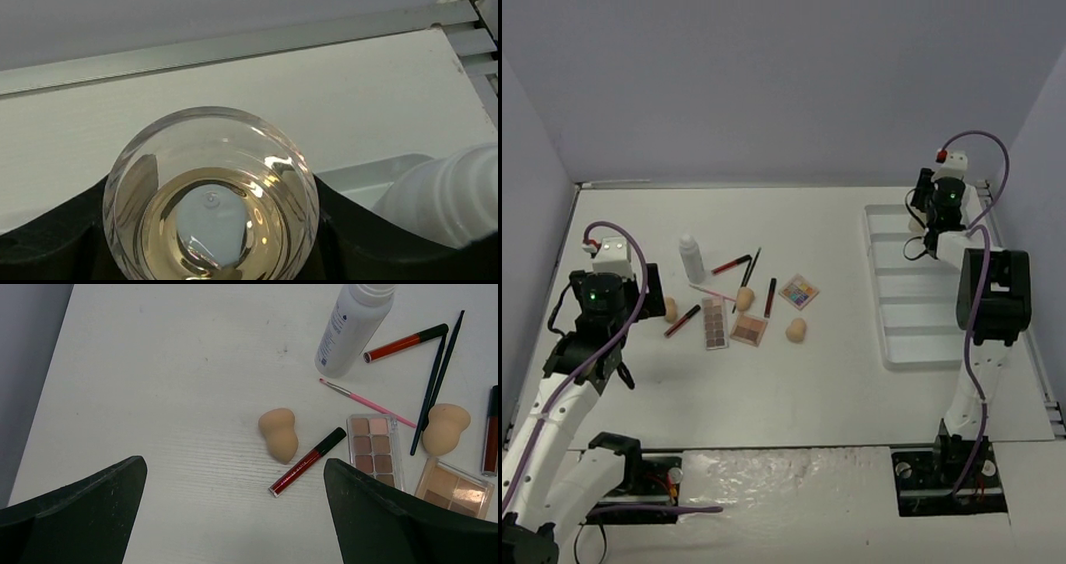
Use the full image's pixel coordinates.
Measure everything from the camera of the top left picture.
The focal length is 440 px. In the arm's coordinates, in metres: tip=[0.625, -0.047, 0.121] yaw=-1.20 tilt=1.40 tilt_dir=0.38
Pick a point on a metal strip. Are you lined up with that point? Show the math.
Metal strip: at (193, 54)
Spot straight below the gripper: (219, 243)
Gap right in the image ≈ -0.019 m
Gap up in the image ≈ 0.139 m
Image right, in the arm's axes = (cos(yaw), sin(yaw)) = (cos(-1.20), sin(-1.20)) = (0.362, -0.932)
Image up, in the arm's axes = (-sin(yaw), cos(yaw)) = (0.932, 0.362)
Move = gap right · image right + gap up · image up = -0.019 · (0.362, -0.932) + 0.139 · (0.932, 0.362) = (0.123, 0.068) m
New position = tip + move = (0.625, -0.047) + (0.123, 0.068) = (0.748, 0.021) m
Distance to move = √(0.123² + 0.068²) = 0.141 m
Lined up (within 0.02 m)? 0.141 ≥ 0.02, so no
